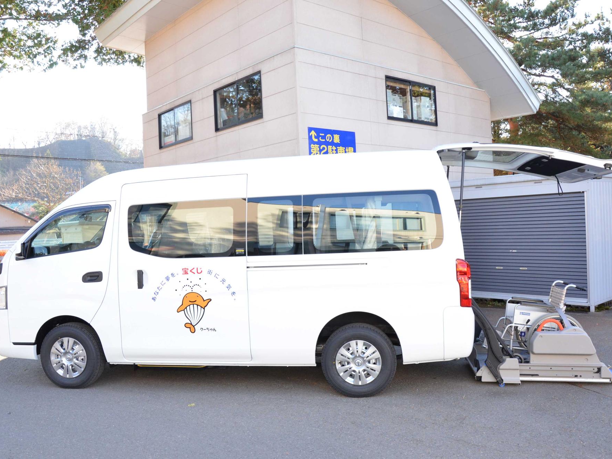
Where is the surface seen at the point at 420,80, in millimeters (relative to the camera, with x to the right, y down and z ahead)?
(2821, -3688, 12862)

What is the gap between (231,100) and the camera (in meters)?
11.9

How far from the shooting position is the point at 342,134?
35.6 feet

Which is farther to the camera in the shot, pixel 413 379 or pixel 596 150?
pixel 596 150

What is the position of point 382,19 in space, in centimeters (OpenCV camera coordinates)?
(179, -493, 1218)

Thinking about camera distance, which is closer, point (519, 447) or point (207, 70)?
point (519, 447)

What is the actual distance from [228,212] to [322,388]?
215 cm

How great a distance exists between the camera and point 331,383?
5245 mm

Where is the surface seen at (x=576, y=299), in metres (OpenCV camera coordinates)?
(4.73, 1.22, 9.16)

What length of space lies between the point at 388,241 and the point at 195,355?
2334 mm

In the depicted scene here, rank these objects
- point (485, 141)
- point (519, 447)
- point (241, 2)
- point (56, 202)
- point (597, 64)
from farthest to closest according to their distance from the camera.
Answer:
point (56, 202), point (597, 64), point (485, 141), point (241, 2), point (519, 447)

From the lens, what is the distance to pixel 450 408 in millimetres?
4898

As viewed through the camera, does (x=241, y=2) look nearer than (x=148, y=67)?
Yes

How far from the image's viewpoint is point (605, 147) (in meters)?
23.6

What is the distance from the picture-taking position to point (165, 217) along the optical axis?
5.59 metres

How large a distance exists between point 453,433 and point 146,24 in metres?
13.0

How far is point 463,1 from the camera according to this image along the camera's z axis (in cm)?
1228

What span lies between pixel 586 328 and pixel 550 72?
51.8 ft

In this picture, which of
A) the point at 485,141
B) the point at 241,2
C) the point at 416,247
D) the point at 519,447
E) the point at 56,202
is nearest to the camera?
the point at 519,447

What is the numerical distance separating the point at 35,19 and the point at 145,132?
7093 mm

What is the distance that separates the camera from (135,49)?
15345mm

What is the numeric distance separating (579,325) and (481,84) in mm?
10326

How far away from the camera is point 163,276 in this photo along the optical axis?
5.47m
